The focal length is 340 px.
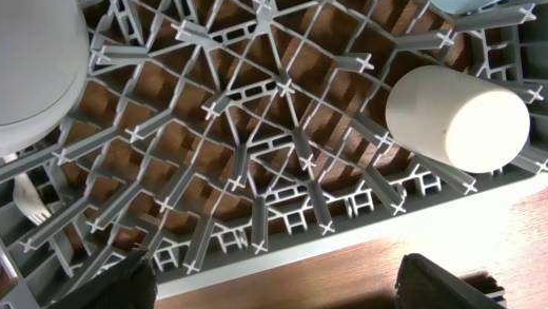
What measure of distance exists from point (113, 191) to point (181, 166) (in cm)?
7.7

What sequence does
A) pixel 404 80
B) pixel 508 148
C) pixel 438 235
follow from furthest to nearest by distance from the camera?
pixel 438 235 > pixel 404 80 > pixel 508 148

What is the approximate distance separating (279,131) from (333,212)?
99 mm

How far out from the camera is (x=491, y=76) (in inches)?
11.73

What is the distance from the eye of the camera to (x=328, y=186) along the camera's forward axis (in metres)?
0.337

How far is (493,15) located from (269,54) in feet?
0.562

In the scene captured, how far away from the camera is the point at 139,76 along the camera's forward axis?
0.991 ft

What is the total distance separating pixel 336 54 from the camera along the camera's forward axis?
0.983 feet

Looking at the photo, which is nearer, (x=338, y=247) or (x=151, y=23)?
(x=151, y=23)

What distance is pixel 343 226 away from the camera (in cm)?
33.0

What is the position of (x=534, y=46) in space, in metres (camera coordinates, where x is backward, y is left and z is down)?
(-0.276, -0.216, -0.089)

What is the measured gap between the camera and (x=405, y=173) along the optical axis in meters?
0.327

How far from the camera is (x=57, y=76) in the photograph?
22.8 centimetres

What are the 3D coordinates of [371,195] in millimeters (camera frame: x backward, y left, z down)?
(-329, -94, 39)

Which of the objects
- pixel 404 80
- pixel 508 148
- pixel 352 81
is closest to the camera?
pixel 508 148

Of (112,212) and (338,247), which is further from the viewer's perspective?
(338,247)

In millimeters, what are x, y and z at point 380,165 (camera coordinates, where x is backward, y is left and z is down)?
(-331, -104, 10)

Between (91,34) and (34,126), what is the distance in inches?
4.42

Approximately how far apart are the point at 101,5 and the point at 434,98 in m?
0.274

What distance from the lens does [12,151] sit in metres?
0.210

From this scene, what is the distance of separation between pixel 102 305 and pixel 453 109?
219 millimetres

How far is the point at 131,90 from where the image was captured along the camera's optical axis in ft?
0.983

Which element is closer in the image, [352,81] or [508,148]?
[508,148]
